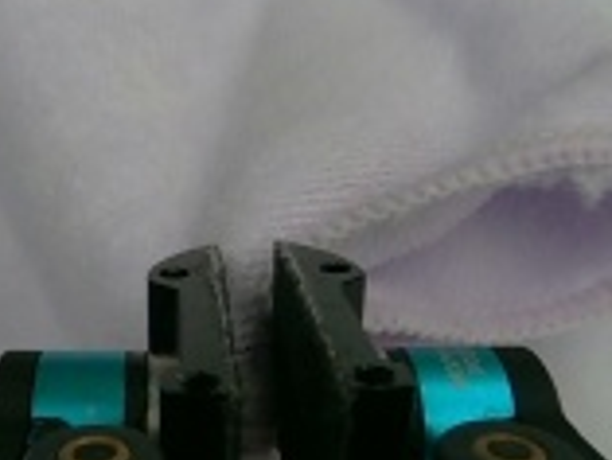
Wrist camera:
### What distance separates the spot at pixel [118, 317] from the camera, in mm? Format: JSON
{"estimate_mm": 148}

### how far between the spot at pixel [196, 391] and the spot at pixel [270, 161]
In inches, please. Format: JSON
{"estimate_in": 3.2}

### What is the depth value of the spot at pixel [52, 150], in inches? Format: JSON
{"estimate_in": 6.6}

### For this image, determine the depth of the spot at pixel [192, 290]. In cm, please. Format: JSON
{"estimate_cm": 9.9}

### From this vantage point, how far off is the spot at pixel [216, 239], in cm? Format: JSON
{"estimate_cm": 14.4}

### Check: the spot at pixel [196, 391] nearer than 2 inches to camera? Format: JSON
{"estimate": false}

